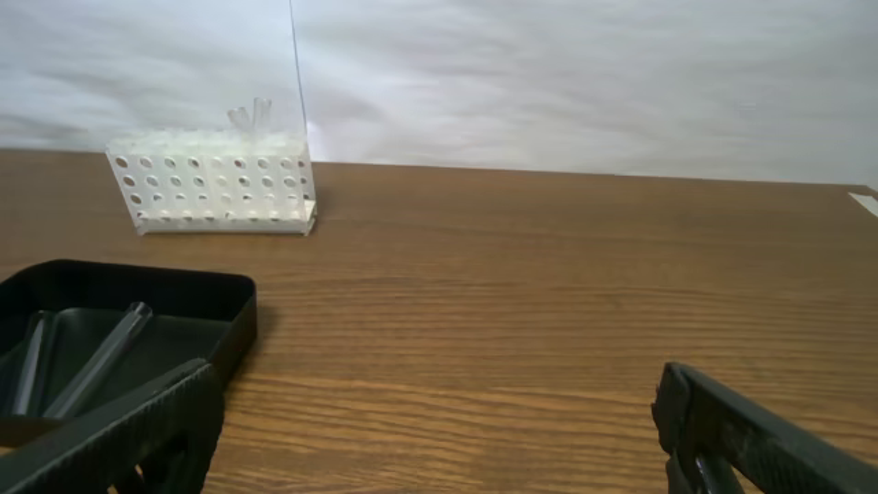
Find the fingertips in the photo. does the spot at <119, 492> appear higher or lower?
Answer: lower
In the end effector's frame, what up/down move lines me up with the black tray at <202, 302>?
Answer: 4.9 inches down
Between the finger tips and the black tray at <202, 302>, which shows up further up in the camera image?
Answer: the black tray at <202, 302>
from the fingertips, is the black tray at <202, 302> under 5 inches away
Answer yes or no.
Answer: no
